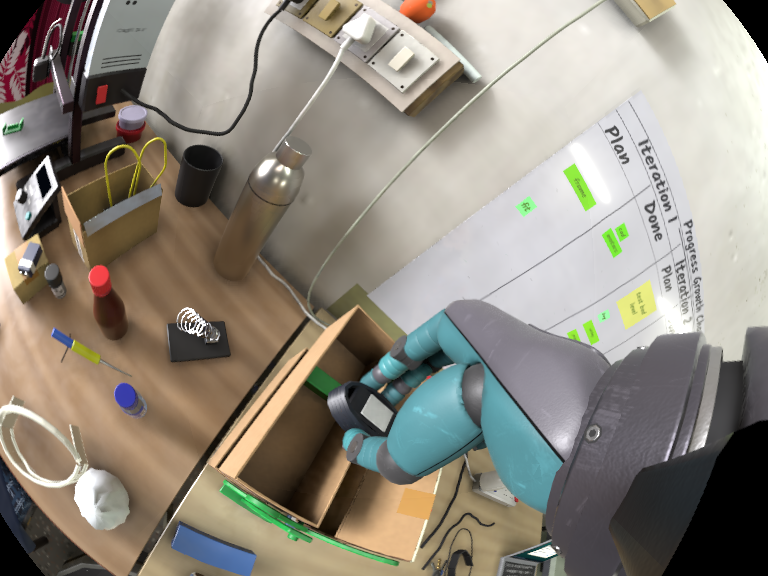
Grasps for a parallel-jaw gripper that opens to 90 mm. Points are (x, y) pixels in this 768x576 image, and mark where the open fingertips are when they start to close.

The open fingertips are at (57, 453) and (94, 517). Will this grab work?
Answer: No

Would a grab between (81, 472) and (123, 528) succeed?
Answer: Yes

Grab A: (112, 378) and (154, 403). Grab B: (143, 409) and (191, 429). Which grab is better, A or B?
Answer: A

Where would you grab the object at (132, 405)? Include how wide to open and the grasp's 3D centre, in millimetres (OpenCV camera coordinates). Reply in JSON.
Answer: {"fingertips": [[118, 414], [141, 385]], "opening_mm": 47, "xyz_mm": [-284, 125, 184]}

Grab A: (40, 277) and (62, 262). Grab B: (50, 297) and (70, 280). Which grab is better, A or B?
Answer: B

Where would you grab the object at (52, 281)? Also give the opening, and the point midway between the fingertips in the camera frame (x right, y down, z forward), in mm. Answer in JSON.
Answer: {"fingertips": [[46, 292], [68, 275]], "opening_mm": 47, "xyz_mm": [-459, -6, 169]}

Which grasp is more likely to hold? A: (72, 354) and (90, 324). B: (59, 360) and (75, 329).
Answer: B

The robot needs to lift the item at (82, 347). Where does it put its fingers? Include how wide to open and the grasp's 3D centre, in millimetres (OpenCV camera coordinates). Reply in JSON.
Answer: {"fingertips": [[85, 334], [96, 378]], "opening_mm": 62, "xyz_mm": [-380, 88, 187]}

